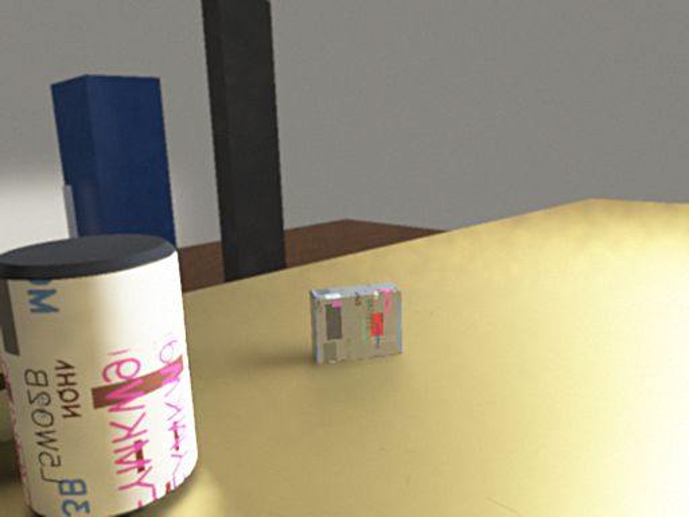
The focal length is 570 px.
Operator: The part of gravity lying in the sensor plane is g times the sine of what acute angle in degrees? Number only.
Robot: 78
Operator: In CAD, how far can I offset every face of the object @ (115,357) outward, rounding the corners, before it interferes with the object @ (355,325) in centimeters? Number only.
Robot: 12
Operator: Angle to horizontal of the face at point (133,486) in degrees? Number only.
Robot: 90
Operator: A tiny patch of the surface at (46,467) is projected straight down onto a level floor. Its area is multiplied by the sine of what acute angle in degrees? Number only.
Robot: 0
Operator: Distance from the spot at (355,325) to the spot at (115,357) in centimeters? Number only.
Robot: 20
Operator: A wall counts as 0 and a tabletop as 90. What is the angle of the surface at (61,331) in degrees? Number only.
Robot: 0
